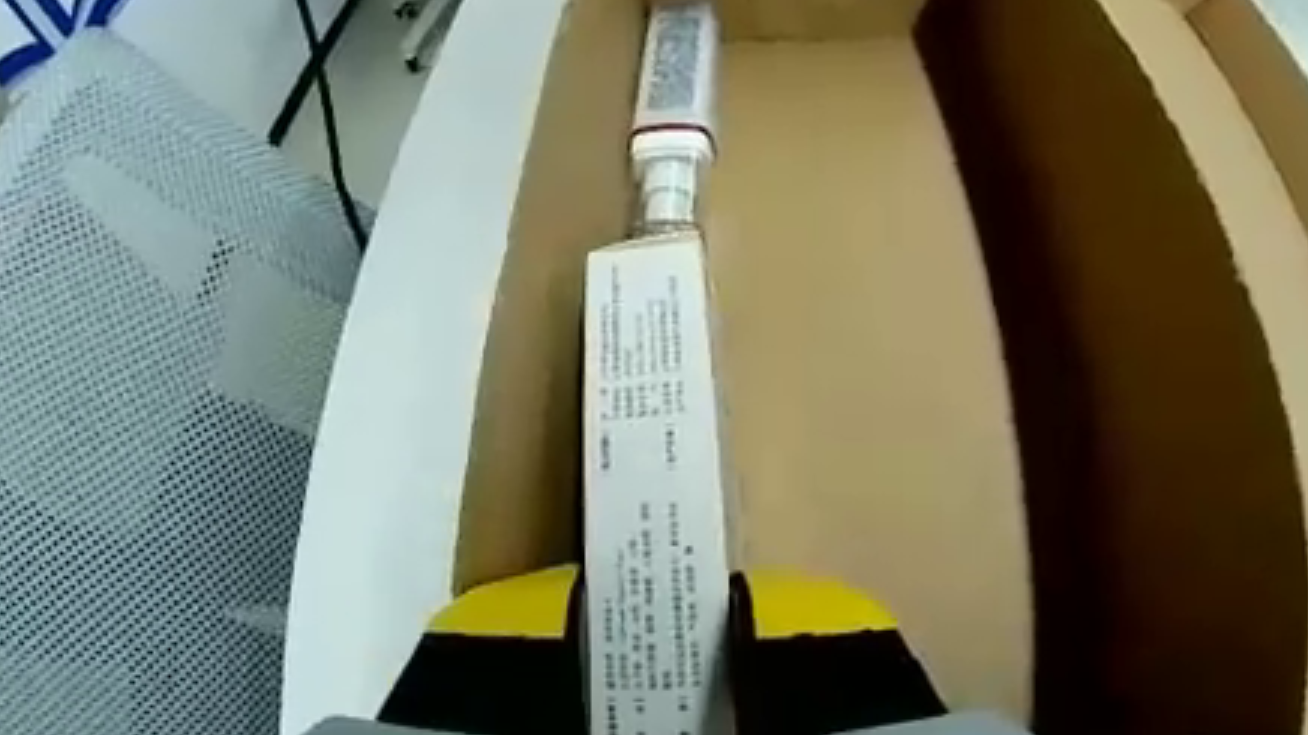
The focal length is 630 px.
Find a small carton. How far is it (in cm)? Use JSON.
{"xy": [658, 487], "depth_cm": 11.6}
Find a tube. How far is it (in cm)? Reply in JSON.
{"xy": [673, 97], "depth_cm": 21.8}
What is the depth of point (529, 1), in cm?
33.0
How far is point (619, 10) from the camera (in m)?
0.214
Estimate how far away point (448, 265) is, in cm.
24.2
